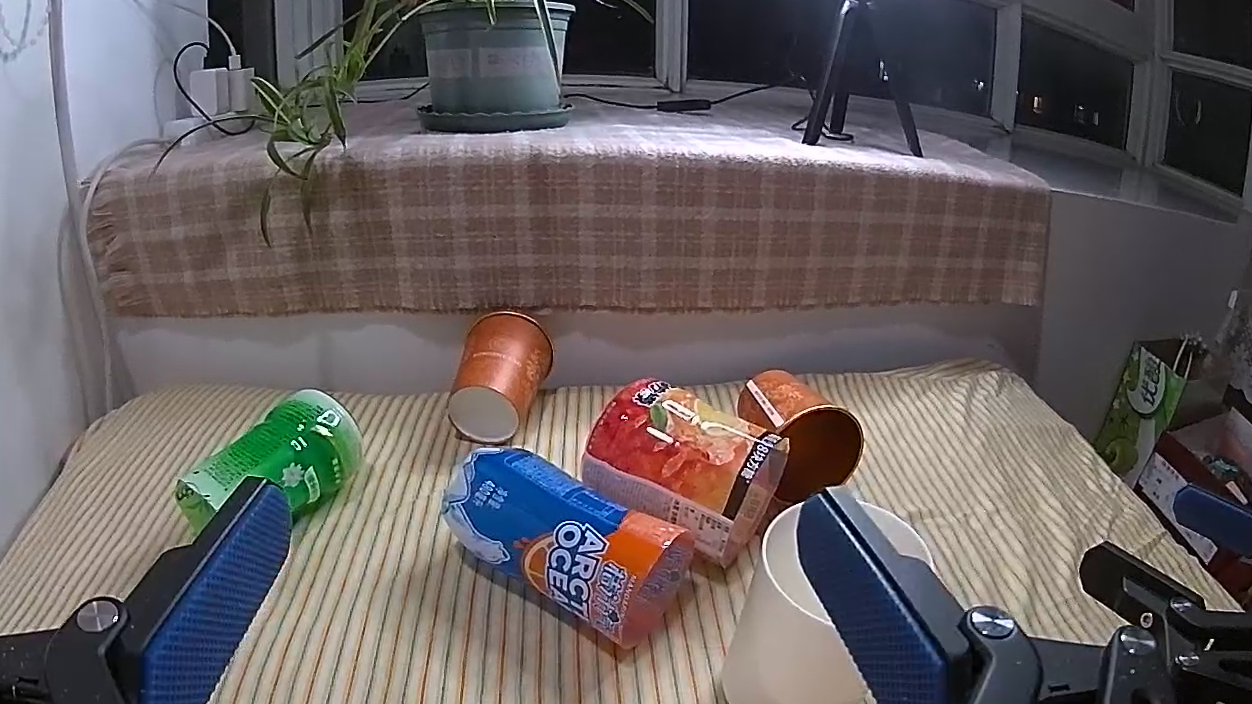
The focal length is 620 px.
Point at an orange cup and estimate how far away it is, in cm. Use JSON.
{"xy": [502, 372], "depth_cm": 41.9}
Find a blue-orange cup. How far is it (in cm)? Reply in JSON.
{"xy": [567, 557], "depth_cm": 26.6}
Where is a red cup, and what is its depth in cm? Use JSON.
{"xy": [682, 472], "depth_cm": 29.8}
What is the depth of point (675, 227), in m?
0.463
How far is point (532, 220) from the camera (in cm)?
46.1
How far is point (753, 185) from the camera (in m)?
0.452
